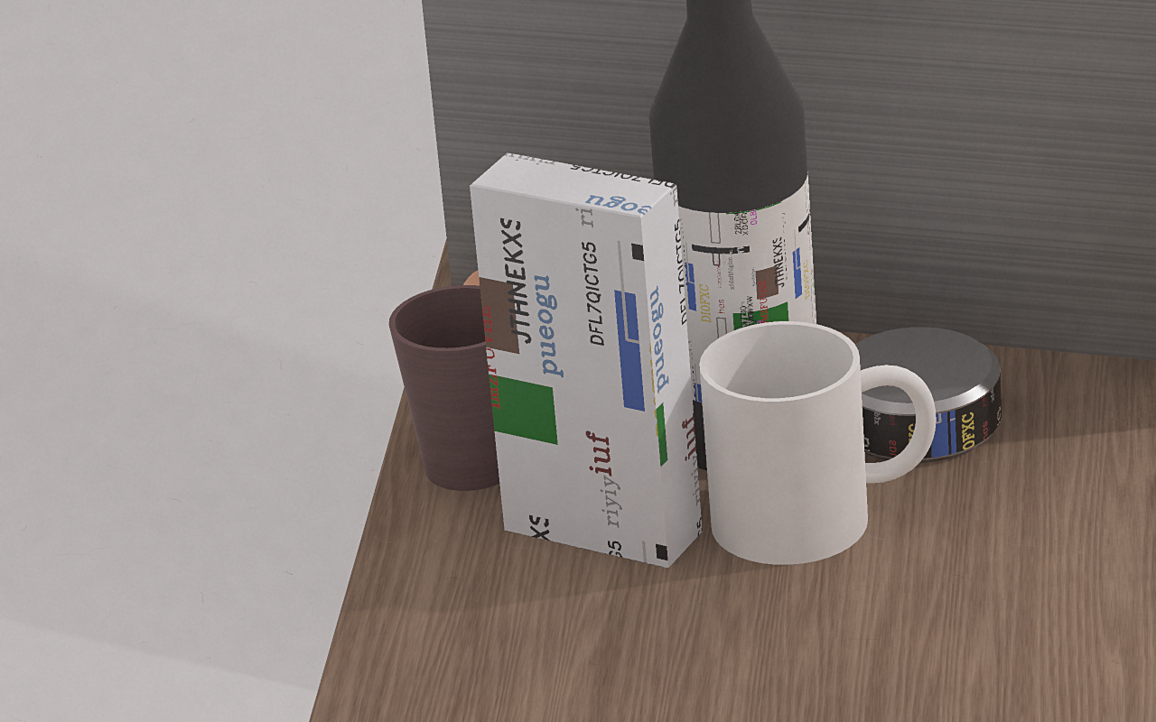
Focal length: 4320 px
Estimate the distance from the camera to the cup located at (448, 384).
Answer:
2.14 metres
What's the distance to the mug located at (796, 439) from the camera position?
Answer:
2.07 metres
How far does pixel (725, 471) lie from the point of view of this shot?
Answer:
2.09 metres
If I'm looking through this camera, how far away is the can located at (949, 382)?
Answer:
2.17 metres
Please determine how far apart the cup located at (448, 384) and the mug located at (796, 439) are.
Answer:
0.19 metres
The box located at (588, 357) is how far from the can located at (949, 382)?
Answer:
0.21 metres
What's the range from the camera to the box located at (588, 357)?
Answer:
2.07 metres
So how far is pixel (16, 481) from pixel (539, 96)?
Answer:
1.49 metres
